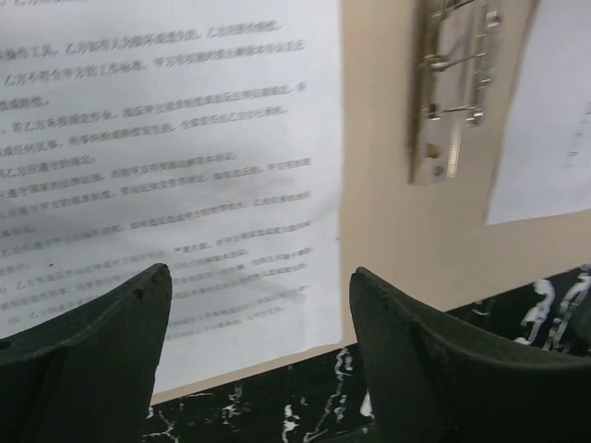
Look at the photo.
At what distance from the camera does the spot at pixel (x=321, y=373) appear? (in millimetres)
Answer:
273 mm
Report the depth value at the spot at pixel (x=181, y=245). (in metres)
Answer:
0.195 m
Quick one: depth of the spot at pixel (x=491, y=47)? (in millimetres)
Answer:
217 mm
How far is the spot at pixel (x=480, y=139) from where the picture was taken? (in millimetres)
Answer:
240 mm
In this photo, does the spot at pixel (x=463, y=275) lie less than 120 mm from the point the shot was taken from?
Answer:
no
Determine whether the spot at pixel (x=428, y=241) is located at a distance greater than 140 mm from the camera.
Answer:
yes
